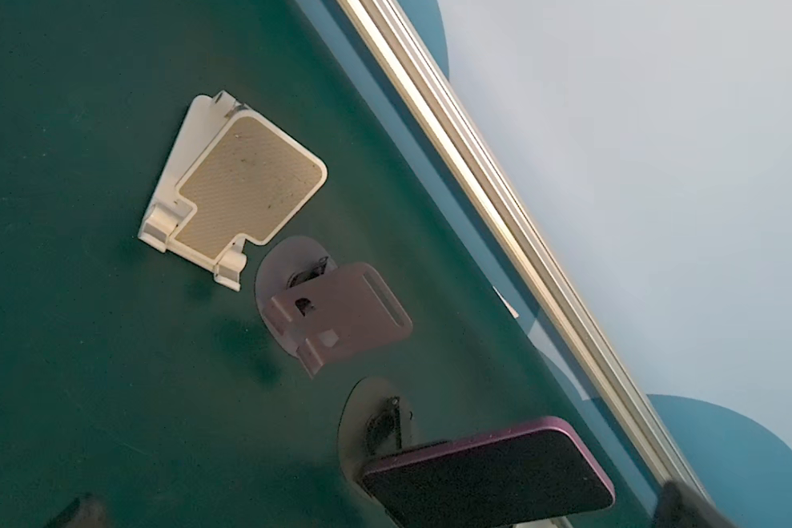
Q: how far is the grey-purple phone stand at pixel (333, 314) away from the gripper tips
Answer in mm. Answer in a sentence.
A: That's about 246 mm.
